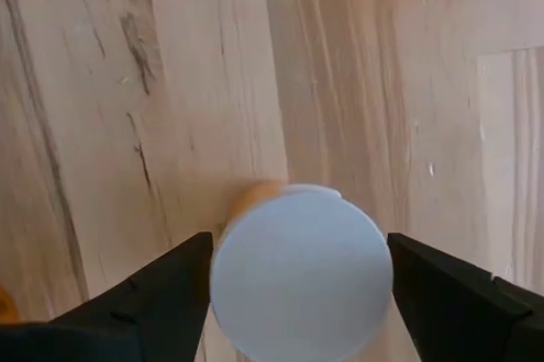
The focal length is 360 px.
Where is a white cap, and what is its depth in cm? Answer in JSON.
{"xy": [302, 266], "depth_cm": 8.7}
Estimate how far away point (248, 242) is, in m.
0.085
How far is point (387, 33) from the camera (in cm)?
14.8
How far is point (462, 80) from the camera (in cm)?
15.3
